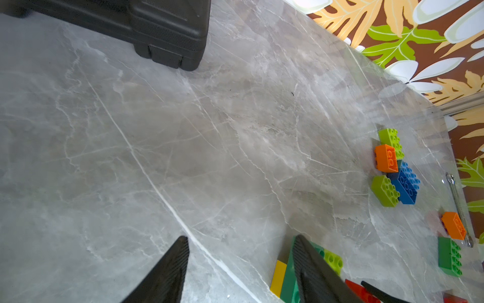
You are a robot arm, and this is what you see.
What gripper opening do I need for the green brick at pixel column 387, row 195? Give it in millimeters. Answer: Best guess: 37 millimeters.
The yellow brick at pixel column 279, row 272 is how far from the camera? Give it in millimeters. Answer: Estimated at 203 millimeters.
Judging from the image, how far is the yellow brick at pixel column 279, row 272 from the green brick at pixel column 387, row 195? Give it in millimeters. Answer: Best guess: 256 millimeters.
